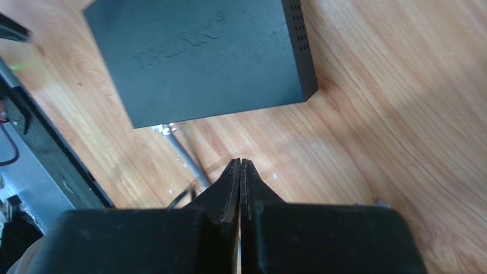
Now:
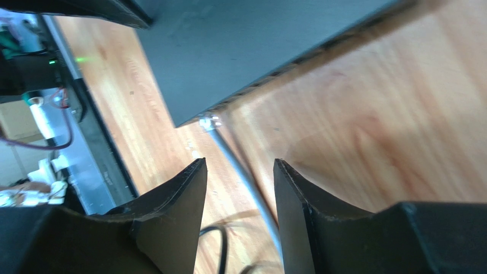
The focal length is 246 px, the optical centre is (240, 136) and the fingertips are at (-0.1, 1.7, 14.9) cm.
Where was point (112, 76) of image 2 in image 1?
[55, 72]
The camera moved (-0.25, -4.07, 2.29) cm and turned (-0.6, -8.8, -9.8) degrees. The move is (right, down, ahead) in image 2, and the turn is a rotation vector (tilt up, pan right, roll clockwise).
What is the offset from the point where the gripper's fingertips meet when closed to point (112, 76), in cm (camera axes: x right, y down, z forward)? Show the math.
Same point in image 1: (55, 72)
Lens distortion: small
Corrected for the turn = (55, 72) rotated by (0.6, 8.8, 9.8) degrees = (120, 50)
Parallax in y = 50 - 76 = -26 px
Pixels from centre = 50 - 136 = -86 px
Depth = (focal length * move down - pixels from centre * move ahead) / parallax = (246 * (-4.07) - (-86) * 2.29) / (-26) = (-1001.22 - (-196.94)) / (-26) = -804.28 / (-26) = 30.9 cm
Right of the camera = (x - centre x) * depth / focal length = (112 - 240) * 30.9 / 246 = -16.1 cm
Down from the camera = (y - centre y) * depth / focal length = (76 - 136) * 30.9 / 246 = -7.5 cm
Offset = (right, down, depth) - fingertips = (-16.1, -7.5, 30.9) - (-0.1, 1.7, 14.9) = (-16.0, -9.2, 16.0) cm
If I closed now, would that point be between the fingertips? no
